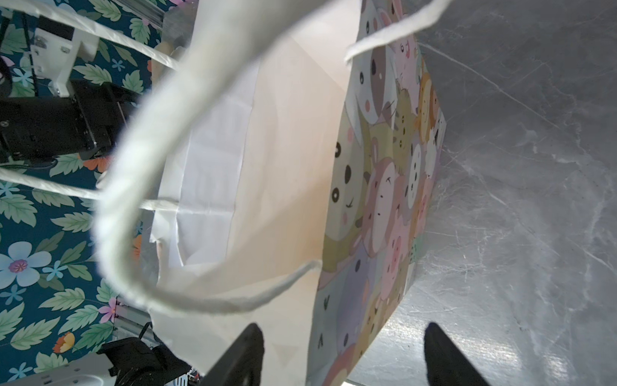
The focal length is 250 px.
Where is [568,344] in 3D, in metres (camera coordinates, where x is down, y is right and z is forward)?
(0.148, 0.269, 0.232)

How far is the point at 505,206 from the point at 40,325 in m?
0.911

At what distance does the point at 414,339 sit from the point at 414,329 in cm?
1.2

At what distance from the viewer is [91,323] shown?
69.5cm

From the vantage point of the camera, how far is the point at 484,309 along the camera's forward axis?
27.6 centimetres

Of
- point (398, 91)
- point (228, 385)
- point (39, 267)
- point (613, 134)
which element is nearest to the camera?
point (228, 385)

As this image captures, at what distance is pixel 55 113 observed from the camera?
0.945 feet

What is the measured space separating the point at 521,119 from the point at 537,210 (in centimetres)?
10.1

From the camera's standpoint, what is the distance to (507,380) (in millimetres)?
259

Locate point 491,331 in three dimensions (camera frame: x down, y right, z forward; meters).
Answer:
(0.150, 0.212, 0.271)

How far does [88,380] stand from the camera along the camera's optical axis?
38.7 centimetres

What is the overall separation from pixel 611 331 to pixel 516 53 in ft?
0.980

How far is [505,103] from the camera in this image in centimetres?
28.0

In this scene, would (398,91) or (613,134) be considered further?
(613,134)

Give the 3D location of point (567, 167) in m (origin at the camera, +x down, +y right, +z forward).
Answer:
(-0.026, 0.282, 0.242)

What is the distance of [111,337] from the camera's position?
2.383 ft

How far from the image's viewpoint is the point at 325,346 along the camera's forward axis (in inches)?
4.20

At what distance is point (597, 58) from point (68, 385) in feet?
2.402

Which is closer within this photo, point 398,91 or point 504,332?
point 398,91

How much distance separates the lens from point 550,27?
26.0 centimetres

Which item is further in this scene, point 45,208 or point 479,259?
point 45,208

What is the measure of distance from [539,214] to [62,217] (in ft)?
2.966

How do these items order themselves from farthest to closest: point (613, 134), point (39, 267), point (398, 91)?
point (39, 267)
point (613, 134)
point (398, 91)
